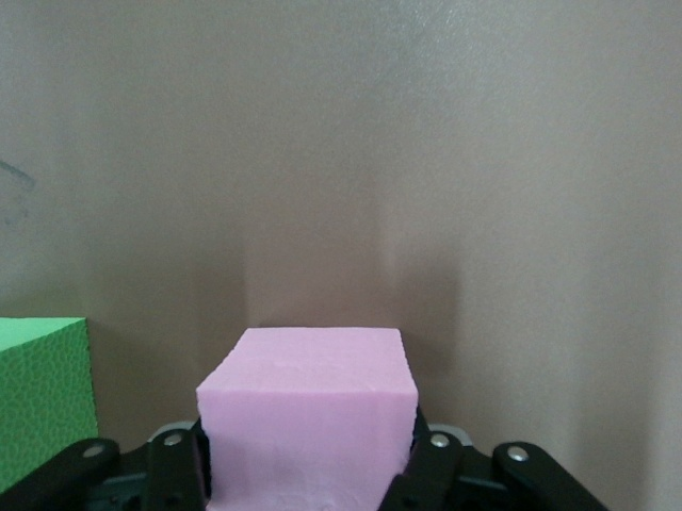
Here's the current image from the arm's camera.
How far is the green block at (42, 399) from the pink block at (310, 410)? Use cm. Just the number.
11.4
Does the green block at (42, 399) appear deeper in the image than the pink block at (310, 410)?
yes
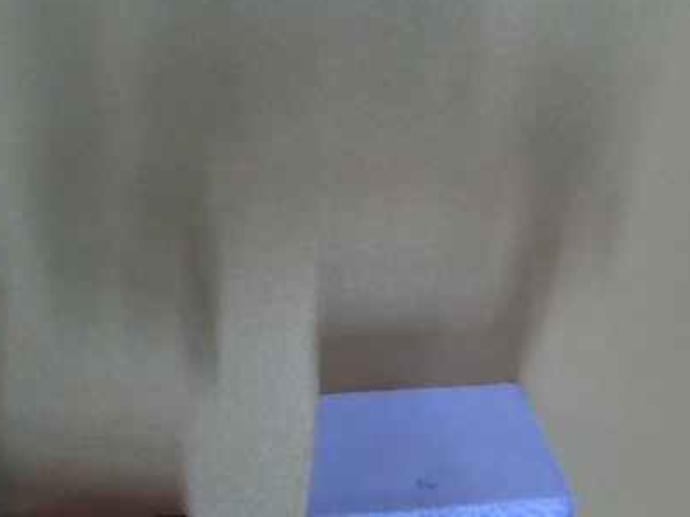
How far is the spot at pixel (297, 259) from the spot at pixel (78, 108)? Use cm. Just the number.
6.5
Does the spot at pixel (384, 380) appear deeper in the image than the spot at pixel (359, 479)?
yes
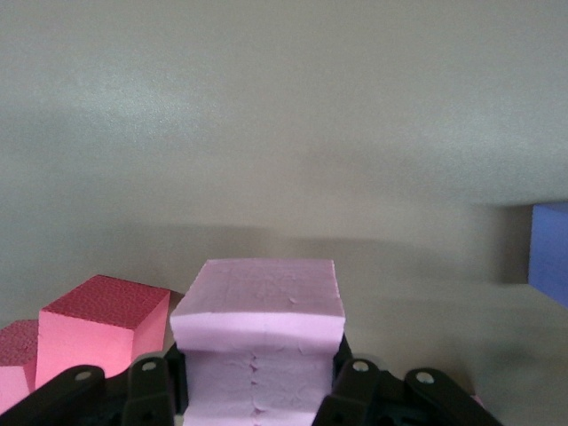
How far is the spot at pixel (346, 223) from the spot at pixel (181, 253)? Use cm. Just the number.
12.4
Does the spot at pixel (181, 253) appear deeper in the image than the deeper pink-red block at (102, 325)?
yes
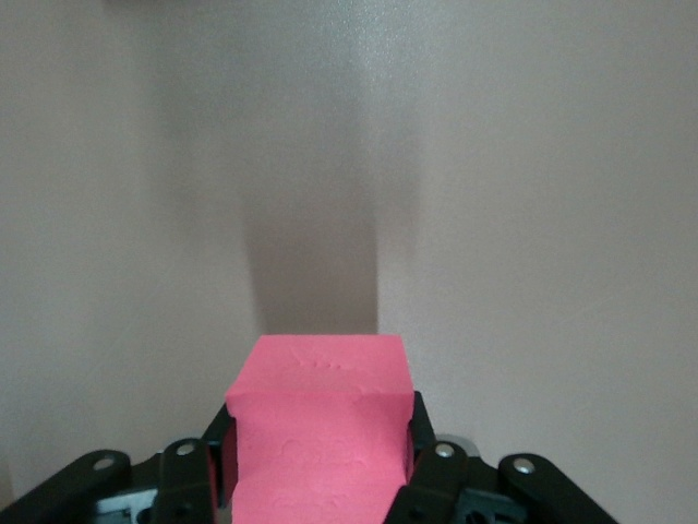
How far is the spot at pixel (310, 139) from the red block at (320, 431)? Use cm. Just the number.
15.2
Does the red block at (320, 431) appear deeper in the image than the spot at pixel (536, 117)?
no
